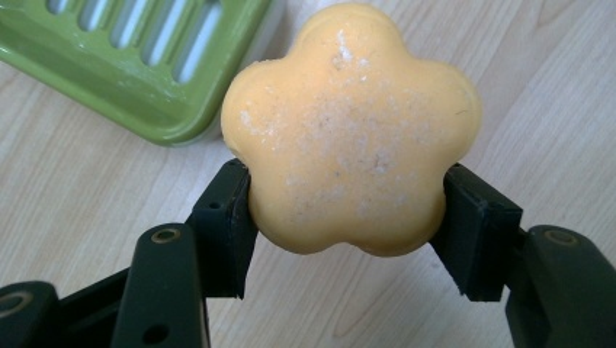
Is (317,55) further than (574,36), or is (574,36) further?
(574,36)

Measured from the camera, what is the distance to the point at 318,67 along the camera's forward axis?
0.065 metres

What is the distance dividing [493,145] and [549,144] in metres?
0.028

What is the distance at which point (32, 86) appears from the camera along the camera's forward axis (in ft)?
0.540

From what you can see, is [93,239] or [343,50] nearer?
[343,50]

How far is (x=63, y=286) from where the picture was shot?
178 millimetres

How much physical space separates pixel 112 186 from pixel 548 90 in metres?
0.227

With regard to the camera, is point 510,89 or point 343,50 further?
point 510,89

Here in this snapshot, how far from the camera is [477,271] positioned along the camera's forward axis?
71mm

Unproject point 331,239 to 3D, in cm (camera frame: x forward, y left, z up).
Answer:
(7.2, -0.5, -1.5)

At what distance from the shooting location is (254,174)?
7.3 centimetres

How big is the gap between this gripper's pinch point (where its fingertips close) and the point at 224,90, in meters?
0.058

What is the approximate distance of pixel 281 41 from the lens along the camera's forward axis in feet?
0.504

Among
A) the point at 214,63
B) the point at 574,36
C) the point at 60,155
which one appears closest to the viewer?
the point at 214,63

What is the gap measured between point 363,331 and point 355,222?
0.129 m

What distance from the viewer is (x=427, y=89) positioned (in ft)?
0.213

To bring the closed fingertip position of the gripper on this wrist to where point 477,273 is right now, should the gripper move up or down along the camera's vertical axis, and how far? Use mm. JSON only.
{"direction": "down", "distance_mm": 21}

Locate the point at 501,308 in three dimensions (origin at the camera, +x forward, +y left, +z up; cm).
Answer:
(16.6, -10.3, -7.1)

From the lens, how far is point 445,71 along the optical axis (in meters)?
0.067

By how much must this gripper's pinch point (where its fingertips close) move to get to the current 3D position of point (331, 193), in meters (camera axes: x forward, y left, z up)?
(-0.043, 0.005, -0.002)

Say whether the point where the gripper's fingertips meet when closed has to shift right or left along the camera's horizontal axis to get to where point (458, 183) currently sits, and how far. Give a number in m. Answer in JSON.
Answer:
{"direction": "right", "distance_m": 0.027}

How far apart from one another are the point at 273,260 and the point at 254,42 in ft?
0.353

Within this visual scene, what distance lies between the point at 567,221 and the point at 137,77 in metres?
0.223

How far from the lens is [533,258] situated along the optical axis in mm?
63

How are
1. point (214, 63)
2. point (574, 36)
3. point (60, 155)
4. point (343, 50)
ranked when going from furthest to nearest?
point (60, 155)
point (574, 36)
point (214, 63)
point (343, 50)

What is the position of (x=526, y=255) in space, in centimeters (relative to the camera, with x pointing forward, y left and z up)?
(6.5, -4.6, -1.7)

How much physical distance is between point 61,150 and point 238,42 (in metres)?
0.122
